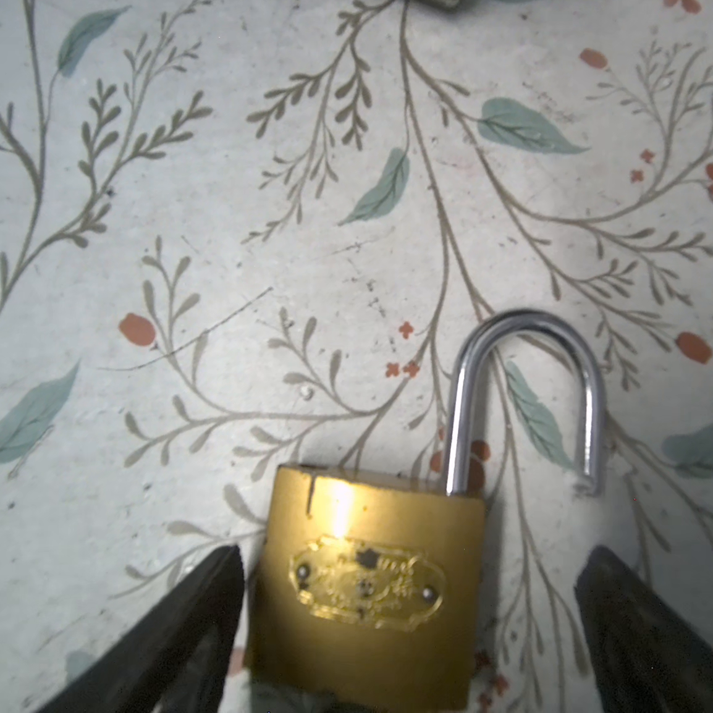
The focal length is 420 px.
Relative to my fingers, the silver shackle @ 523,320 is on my right.
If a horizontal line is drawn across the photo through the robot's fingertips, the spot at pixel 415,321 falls above it.
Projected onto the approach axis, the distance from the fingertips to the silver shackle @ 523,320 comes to 0.036 metres.
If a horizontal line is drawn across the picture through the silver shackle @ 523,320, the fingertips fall below it.
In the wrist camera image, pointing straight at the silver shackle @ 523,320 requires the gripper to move up.
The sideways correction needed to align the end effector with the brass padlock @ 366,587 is 0.009 metres to the left.
